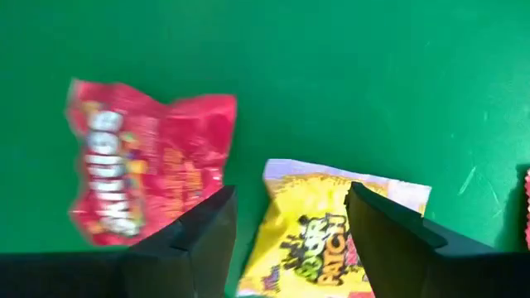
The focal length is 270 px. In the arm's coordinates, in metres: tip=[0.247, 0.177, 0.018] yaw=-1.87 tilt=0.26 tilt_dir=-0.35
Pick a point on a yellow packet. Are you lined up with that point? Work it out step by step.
Yellow packet: pixel (319, 241)
Spot straight below the gripper: (293, 187)
Gap right in the image ≈ 0.013 m
Gap up in the image ≈ -0.025 m
Image right, in the arm's axes = (cos(yaw), sin(yaw)) = (cos(-1.87), sin(-1.87)) = (-0.295, -0.956)
Image up, in the arm's axes = (-sin(yaw), cos(yaw)) = (0.956, -0.295)
Move = gap right × image right + gap up × image up = 0.013 × (-0.295, -0.956) + (-0.025) × (0.956, -0.295) = (-0.028, -0.005) m
New position = tip + move = (0.247, 0.177) + (-0.028, -0.005) = (0.219, 0.172) m
Length of the move = √((-0.028)² + (-0.005)²) = 0.028 m
Lined up (within 0.02 m)? 0.028 ≥ 0.02, so no
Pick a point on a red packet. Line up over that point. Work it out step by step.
Red packet: pixel (142, 169)
Spot straight below the gripper: (293, 187)
Gap right in the image ≈ -0.063 m
Gap up in the image ≈ 0.010 m
Image right, in the arm's axes = (cos(yaw), sin(yaw)) = (cos(-1.87), sin(-1.87)) = (-0.295, -0.956)
Image up, in the arm's axes = (-sin(yaw), cos(yaw)) = (0.956, -0.295)
Move = gap right × image right + gap up × image up = -0.063 × (-0.295, -0.956) + 0.010 × (0.956, -0.295) = (0.028, 0.057) m
New position = tip + move = (0.247, 0.177) + (0.028, 0.057) = (0.275, 0.234) m
Length of the move = √(0.028² + 0.057²) = 0.064 m
Already lined up (within 0.02 m)? 0.064 ≥ 0.02, so no
